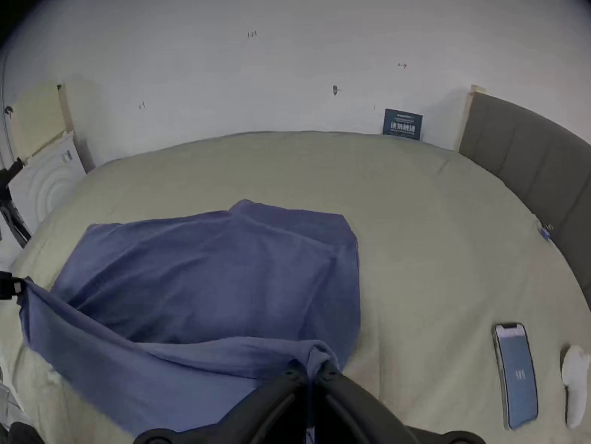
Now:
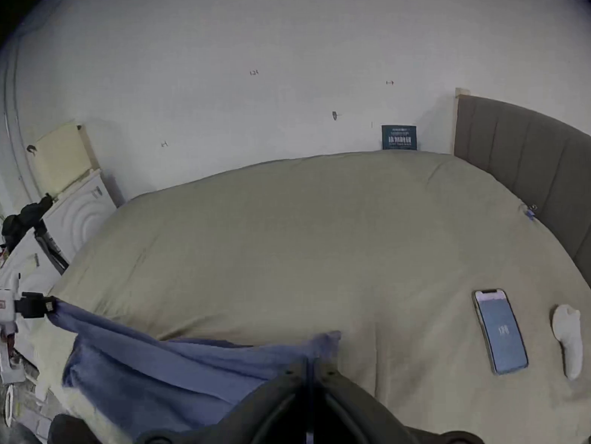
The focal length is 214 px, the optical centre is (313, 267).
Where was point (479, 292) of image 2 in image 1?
[499, 326]
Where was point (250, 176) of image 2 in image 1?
[231, 146]
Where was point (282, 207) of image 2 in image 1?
[262, 185]
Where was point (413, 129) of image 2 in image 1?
[419, 118]
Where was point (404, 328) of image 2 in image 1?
[412, 370]
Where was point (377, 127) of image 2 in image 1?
[380, 110]
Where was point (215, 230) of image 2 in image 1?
[177, 207]
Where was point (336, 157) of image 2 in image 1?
[331, 136]
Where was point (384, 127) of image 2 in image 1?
[387, 111]
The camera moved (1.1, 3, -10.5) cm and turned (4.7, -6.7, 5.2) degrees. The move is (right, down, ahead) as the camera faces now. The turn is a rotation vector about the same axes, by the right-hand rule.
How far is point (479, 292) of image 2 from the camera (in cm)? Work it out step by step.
Same point in image 1: (499, 326)
Lens distortion: too large to triangulate
Depth by eye ≈ 29.0 cm
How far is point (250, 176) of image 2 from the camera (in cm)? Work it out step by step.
Same point in image 1: (231, 146)
Lens distortion: too large to triangulate
Depth by eye ≈ 84.2 cm
